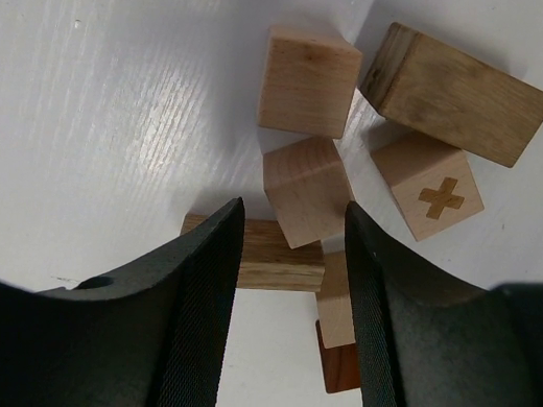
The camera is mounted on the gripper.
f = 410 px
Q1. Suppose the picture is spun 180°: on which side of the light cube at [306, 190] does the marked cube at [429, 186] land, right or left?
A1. left

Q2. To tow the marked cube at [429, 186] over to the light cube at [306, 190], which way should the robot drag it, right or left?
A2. left

